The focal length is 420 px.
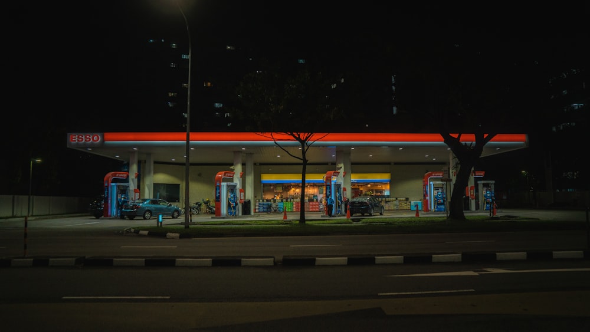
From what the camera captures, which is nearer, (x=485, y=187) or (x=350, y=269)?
(x=350, y=269)

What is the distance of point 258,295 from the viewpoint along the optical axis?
6.71 m

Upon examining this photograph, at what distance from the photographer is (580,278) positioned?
7.63 m

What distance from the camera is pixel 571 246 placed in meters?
11.8

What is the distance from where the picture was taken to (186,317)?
5.48 metres

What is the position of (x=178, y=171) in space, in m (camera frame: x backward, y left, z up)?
(-43.75, 12.01, -0.61)

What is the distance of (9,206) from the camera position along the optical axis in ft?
115

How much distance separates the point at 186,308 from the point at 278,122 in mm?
17779

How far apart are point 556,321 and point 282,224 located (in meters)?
17.3

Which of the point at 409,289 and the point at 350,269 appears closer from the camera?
the point at 409,289

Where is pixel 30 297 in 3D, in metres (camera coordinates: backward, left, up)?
(-6.58, 4.10, -2.04)

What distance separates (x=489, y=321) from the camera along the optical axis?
16.9 feet

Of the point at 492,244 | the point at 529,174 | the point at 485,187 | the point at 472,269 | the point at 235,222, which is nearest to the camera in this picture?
the point at 472,269

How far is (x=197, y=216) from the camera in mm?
35938

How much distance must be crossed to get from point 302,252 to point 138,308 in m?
6.13

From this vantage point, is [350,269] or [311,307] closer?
[311,307]

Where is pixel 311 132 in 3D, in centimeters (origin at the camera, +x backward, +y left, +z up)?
(-2341, -89, 182)

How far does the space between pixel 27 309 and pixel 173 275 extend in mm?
2926

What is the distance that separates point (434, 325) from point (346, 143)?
2620 centimetres

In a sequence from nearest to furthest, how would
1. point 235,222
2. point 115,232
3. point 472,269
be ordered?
point 472,269
point 115,232
point 235,222

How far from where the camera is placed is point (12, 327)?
5066 mm

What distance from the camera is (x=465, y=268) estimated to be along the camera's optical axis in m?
8.82

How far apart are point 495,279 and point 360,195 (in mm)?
36993
